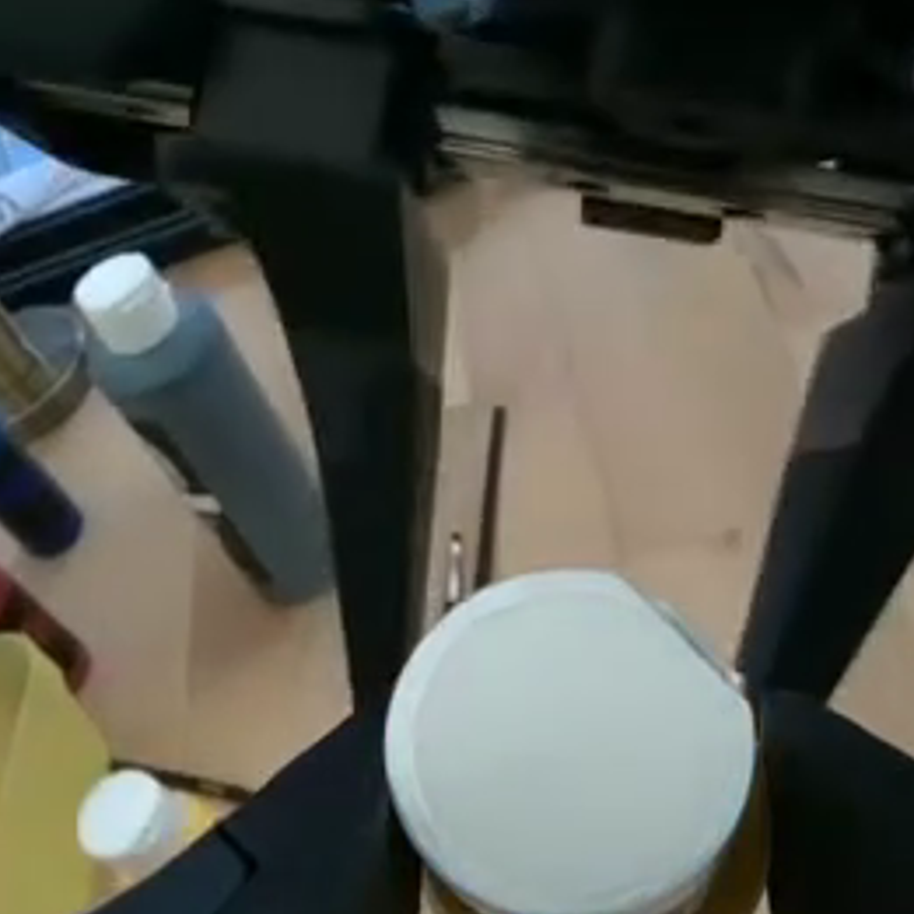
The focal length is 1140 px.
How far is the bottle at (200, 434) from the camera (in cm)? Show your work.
Physical size ≈ 4.3 cm
Opposite edges: (166, 462), (260, 389)
Apparent size = sqrt((260 - 166)^2 + (462 - 389)^2) = 119 px
Distance from the camera = focal length * physical size / apparent size = 1140 * 4.3 / 119 = 41.2 cm
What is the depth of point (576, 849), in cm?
8.1
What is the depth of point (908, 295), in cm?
13.6
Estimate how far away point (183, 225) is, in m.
0.664
